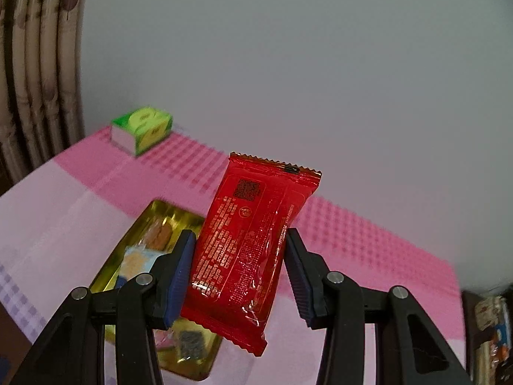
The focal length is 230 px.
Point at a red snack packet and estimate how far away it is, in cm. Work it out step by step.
Location: (248, 251)
Opposite edges: (199, 234), (282, 261)
Apparent size = √((282 - 199)² + (261 - 234)²) = 87 px
Physical size ≈ 4.4 cm
Depth = focal length × physical size / apparent size = 230 × 4.4 / 87 = 11.6 cm
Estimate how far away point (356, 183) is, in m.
0.512
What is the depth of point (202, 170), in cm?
52.4
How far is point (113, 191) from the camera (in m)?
0.404
